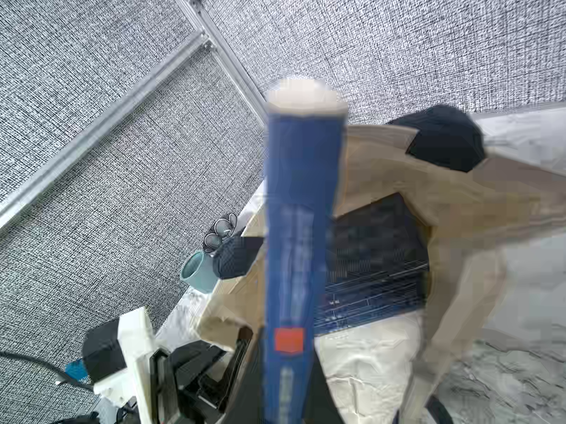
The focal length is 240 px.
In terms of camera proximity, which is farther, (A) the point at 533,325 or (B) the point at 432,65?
(B) the point at 432,65

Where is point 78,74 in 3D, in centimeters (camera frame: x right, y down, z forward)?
(-44.9, -28.2, 51.5)

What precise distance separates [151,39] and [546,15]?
755 millimetres

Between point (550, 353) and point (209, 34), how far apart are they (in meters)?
0.873

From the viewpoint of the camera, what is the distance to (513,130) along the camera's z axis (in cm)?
38.3

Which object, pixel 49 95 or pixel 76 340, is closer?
pixel 49 95

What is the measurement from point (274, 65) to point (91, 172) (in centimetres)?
50.7

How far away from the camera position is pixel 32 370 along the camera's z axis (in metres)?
0.522

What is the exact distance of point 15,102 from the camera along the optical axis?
463 millimetres

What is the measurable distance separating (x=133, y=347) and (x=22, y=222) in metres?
0.510

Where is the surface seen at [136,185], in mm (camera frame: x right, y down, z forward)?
(-374, -64, 603)

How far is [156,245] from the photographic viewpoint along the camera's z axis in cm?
64.8

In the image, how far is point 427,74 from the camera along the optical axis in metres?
0.433

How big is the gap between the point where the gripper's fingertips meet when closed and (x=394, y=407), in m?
0.231

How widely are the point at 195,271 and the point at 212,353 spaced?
311 millimetres

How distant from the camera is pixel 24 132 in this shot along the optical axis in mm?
474

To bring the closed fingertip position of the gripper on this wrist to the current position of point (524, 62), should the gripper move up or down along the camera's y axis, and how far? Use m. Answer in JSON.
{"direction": "up", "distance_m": 0.255}

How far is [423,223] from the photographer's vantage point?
0.312 m

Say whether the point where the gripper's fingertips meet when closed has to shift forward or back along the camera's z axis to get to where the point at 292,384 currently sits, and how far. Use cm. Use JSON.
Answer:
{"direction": "back", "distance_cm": 3.8}

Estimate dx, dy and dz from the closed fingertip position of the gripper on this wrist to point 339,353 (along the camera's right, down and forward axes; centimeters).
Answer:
(7.1, 11.9, 21.1)

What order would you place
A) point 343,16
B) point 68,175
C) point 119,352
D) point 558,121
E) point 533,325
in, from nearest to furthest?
point 119,352
point 533,325
point 558,121
point 343,16
point 68,175

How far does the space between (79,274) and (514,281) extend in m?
0.790

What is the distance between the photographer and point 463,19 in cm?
35.2

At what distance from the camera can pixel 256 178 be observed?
2.661 feet

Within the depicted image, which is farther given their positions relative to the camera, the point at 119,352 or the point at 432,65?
the point at 432,65

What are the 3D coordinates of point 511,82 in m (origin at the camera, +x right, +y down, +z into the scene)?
(0.362, -0.191, 0.370)

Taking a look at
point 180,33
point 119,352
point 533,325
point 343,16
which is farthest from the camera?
point 180,33
